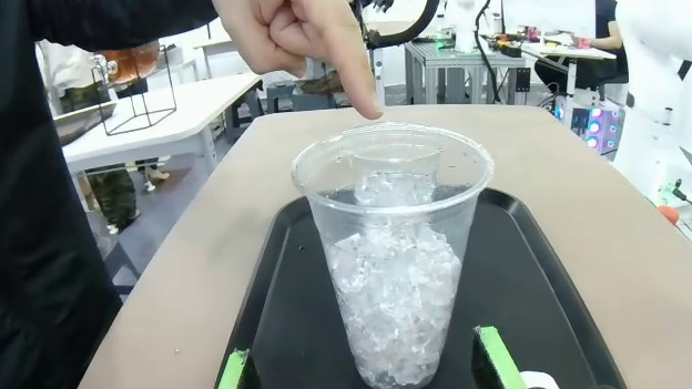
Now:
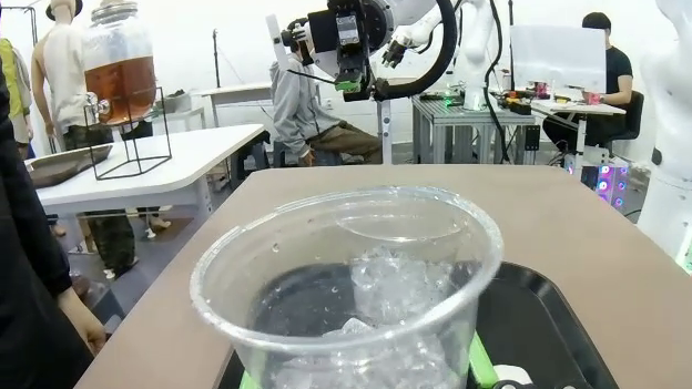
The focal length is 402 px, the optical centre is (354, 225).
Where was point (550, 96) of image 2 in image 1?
[540, 40]
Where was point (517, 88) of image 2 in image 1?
[508, 31]
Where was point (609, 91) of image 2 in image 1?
[599, 36]
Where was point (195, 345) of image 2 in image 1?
[225, 262]
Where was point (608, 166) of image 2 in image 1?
[599, 109]
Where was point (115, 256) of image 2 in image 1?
[118, 211]
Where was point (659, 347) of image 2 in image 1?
[615, 259]
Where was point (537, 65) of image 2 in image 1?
[527, 10]
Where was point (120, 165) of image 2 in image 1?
[128, 120]
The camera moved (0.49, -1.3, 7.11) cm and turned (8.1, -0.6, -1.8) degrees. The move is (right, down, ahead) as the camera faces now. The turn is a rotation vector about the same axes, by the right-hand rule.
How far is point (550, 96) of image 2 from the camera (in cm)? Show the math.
In image 1: (540, 40)
Lens distortion: too large to triangulate
Estimated depth ~ 215.4 cm
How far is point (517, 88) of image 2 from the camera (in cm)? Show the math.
In image 1: (508, 31)
Lens distortion: too large to triangulate
Estimated depth ~ 229.7 cm
